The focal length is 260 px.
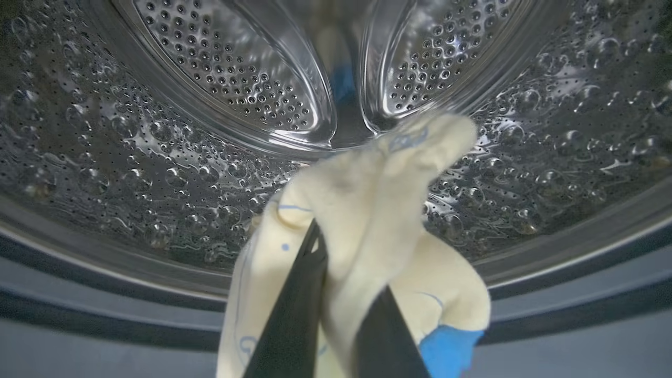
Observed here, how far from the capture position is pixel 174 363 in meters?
0.133

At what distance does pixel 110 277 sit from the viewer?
129mm

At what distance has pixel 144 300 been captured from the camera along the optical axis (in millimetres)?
139

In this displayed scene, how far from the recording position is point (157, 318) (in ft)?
0.460

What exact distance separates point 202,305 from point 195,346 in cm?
2.3

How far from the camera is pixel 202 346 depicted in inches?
5.84

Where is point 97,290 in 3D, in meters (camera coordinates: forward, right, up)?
(0.123, -0.120, -0.054)

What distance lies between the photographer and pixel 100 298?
4.82 inches

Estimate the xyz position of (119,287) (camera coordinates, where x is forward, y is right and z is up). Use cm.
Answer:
(13.1, -11.5, -5.6)

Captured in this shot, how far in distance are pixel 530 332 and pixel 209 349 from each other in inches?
7.55

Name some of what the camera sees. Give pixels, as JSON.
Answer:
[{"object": "clothes", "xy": [368, 210]}]

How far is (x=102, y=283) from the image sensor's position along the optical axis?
4.93 inches

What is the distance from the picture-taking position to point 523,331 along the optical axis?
14.8 cm

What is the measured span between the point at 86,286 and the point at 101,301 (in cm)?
1.0
